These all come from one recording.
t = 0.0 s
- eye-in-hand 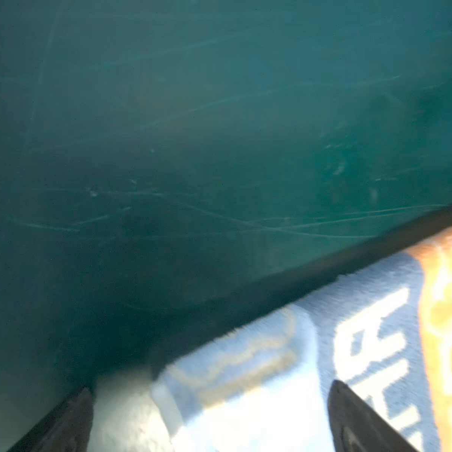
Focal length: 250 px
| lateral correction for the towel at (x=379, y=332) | right |
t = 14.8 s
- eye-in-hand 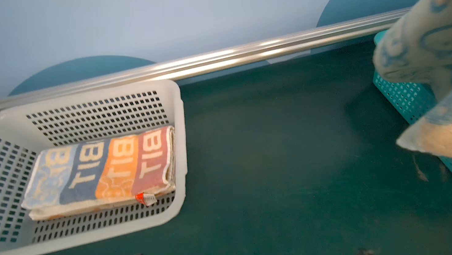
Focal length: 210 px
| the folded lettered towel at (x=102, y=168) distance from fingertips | 15.1 inches |
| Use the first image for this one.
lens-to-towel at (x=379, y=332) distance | 4.6 inches |
